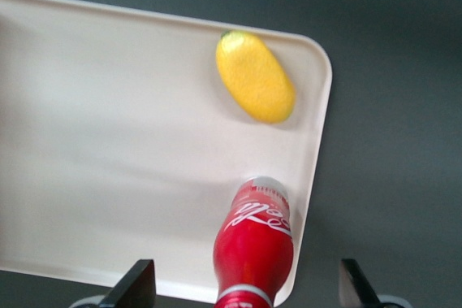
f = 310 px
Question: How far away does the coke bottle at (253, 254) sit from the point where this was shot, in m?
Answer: 0.167 meters.

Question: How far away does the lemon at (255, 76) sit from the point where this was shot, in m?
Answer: 0.241 meters.

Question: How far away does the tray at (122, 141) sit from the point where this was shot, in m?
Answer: 0.298 meters.

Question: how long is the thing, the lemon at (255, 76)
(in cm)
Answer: 8.5 centimeters.

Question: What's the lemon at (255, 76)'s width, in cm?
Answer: 4.5 centimeters.

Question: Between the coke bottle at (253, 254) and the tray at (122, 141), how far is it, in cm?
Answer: 19.6 centimeters.

